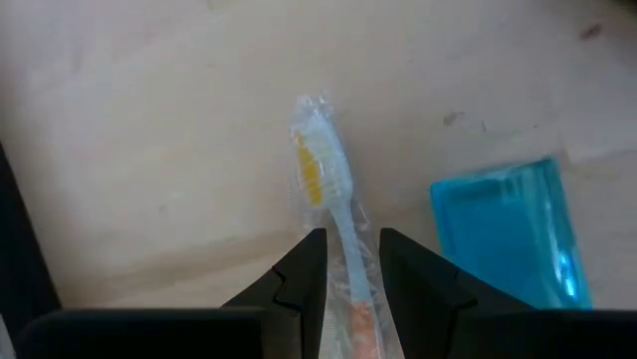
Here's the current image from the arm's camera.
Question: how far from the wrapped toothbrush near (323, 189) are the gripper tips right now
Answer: About 19 mm

